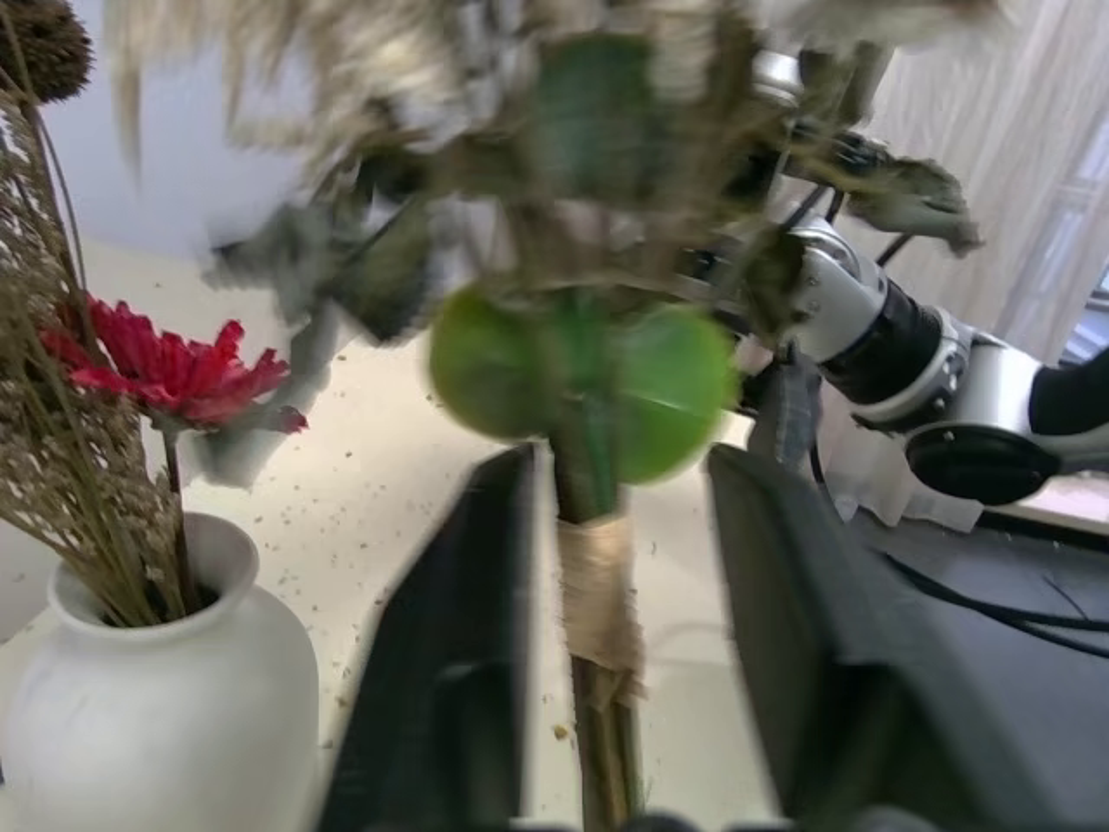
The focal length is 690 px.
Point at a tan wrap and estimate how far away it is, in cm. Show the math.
Pixel: (595, 550)
Opposite edges: (563, 614), (633, 607)
Size in the image = √((633 − 563)² + (614 − 607)²) = 70 px
Actual size ≈ 1.1 cm
Distance = focal length × actual size ÷ size in the image = 690 × 1.1 ÷ 70 = 10.8 cm
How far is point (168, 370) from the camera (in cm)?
15.6
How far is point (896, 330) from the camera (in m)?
0.32
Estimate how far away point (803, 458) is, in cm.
19.2
